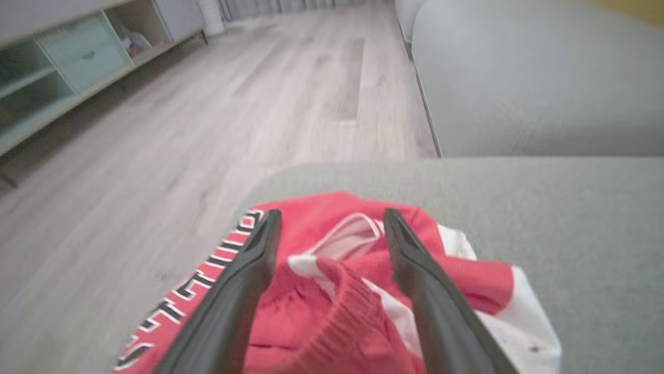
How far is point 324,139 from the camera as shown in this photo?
1036 mm

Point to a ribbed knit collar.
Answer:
(353,301)

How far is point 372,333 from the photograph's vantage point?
0.089 metres

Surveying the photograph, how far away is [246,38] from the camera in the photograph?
2.400 meters

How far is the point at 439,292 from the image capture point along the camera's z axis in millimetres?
66

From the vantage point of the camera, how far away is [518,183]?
0.816 feet

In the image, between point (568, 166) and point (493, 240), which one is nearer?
point (493, 240)

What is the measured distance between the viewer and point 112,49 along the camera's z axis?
1500 mm

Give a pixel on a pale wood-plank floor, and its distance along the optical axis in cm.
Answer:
(156,130), 129.3 cm

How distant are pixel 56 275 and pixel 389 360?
1.069 m

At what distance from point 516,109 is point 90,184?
146.7cm

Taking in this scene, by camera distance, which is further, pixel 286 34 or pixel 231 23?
pixel 231 23

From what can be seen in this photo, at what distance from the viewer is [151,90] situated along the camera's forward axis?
1.722 meters

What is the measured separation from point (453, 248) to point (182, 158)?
1160mm

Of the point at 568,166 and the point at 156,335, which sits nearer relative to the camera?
the point at 156,335

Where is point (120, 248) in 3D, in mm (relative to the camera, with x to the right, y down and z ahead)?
(-658, 156, 764)

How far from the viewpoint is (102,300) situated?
64.3 centimetres

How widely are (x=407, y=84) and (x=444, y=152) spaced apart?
0.811 meters

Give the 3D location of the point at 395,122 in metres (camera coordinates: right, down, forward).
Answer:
(0.268, -0.320, 1.072)
